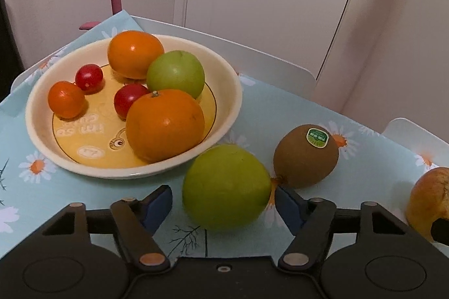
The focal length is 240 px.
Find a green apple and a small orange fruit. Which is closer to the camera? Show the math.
Green apple: pixel (226, 188), depth ≈ 13.0 cm
Small orange fruit: pixel (164, 122), depth ≈ 15.1 cm
Depths: 13.0 < 15.1
Closer to the camera: green apple
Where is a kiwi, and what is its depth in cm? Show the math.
Location: (301, 163)
Edge pixels: (288, 132), (320, 180)
Span in pixels = √((320 − 288)² + (180 − 132)²) = 58 px
Real span ≈ 4.6 cm
Depth = focal length × real span ÷ span in pixels = 240 × 4.6 ÷ 58 = 19.0 cm
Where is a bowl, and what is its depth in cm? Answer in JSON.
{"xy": [90, 144], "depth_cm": 18.0}
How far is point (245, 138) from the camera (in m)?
0.22
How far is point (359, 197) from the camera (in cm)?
19.3
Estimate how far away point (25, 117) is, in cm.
15.0
